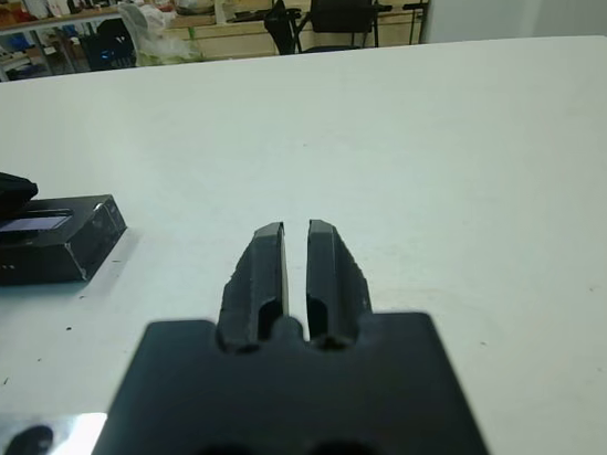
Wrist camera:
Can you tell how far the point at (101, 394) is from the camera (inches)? 5.1 inches, roughly.
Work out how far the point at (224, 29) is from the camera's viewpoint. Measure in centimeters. That's 270.4 centimeters.
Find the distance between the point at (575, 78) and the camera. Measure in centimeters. 40.4 centimeters or so.
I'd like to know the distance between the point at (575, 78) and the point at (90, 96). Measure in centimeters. I'd say 67.5 centimeters.
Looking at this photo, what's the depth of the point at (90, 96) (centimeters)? Somewhere near 51.9 centimeters.
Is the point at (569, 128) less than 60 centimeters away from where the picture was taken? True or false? True.
